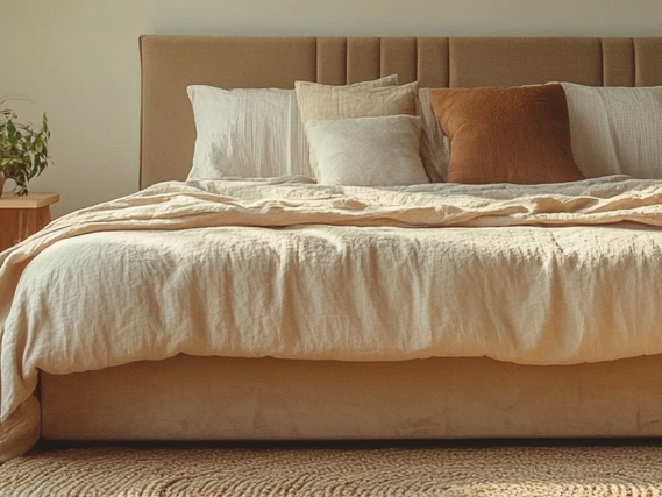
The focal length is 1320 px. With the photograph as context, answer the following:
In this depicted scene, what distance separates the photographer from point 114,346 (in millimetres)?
2643

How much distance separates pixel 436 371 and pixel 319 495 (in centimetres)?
43

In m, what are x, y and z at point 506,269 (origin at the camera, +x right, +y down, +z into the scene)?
(0.36, 0.04, 2.67)

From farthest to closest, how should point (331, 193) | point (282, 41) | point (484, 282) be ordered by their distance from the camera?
point (282, 41) → point (331, 193) → point (484, 282)

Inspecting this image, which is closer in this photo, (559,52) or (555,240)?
(555,240)

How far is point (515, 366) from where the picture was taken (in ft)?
8.97

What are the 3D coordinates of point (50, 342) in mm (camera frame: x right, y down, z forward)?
(-553, 186, 2649)

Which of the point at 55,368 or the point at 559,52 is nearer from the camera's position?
the point at 55,368

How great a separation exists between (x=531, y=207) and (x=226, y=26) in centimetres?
189

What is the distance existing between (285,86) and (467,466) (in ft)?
6.93

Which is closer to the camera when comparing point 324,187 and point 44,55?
point 324,187

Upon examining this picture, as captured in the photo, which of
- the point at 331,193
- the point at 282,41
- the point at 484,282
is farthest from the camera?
the point at 282,41

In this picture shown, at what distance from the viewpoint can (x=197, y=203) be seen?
117 inches

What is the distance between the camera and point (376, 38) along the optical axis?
4488 millimetres

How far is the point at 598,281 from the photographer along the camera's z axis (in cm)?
265

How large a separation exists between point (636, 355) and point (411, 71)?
2006 millimetres

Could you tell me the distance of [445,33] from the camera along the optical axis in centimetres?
457

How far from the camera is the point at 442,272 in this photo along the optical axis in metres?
2.65

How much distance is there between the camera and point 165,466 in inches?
105

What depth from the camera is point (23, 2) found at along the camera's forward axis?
14.8 ft

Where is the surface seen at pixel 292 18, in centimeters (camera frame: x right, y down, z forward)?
(-13, -80, 456)

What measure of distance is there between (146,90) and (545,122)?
4.47 ft

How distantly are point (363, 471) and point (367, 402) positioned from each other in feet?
0.63
